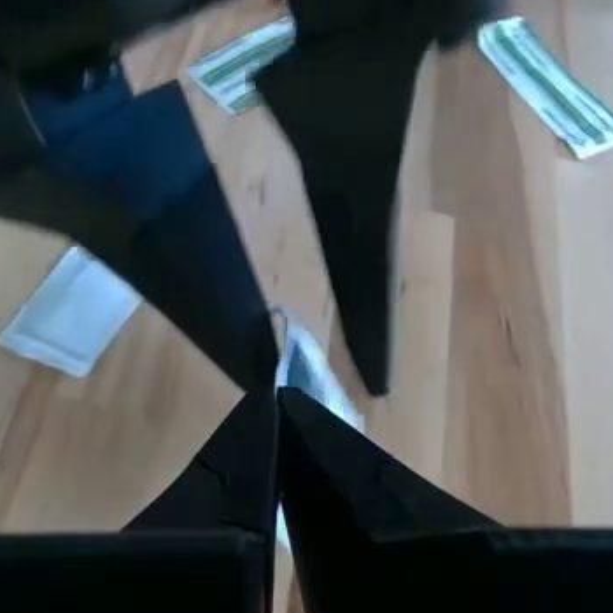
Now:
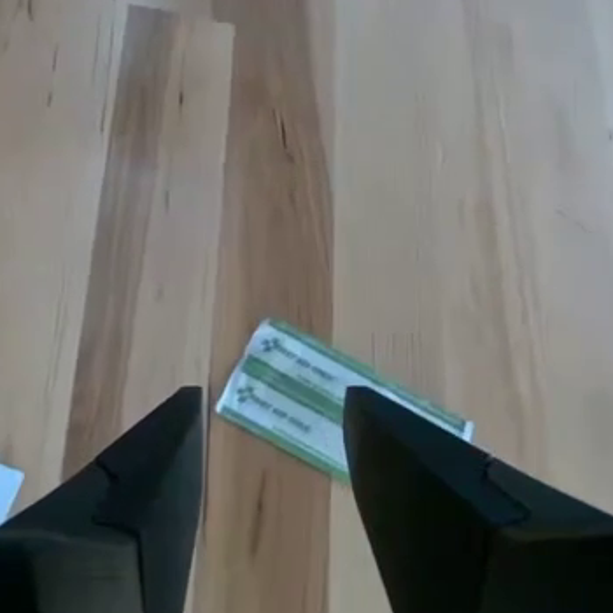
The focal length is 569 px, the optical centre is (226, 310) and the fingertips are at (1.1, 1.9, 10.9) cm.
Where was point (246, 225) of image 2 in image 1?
[471, 430]
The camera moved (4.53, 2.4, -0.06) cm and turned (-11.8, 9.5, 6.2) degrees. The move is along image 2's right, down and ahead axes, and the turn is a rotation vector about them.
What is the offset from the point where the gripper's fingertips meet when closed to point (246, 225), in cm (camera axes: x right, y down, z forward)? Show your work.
Match in image 1: (471, 430)
Lens distortion: small
Corrected for the turn = (471, 430) rotated by (11.8, -9.5, -6.2) degrees = (367, 288)
Parallax in x = 367 - 246 = 121 px
Pixels from centre = 367 - 226 = 141 px
Depth = (focal length * move right - pixels from centre * move ahead) / parallax = (569 * 4.53 - 141 * (-0.06)) / 121 = (2577.57 - (-8.46)) / 121 = 2586.03 / 121 = 21.4 cm
Right of the camera = (x - centre x) * depth / focal length = (246 - 226) * 21.4 / 569 = 0.8 cm
Down from the camera = (y - centre y) * depth / focal length = (225 - 310) * 21.4 / 569 = -3.2 cm
From the fingertips = (right, down, depth) - fingertips = (0.8, -3.2, 21.4) - (1.1, 1.9, 10.9) = (-0.3, -5.1, 10.5) cm
Between the fingers? no
